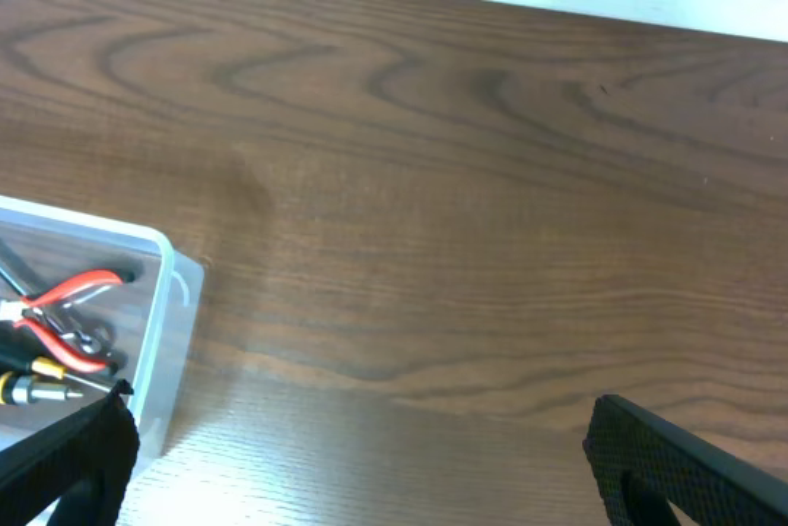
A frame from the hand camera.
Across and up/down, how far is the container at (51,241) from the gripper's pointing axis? left: 25.9 centimeters and down: 7.8 centimeters
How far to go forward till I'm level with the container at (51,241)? 29.3 centimeters
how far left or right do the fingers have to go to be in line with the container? left: 25.9 centimeters
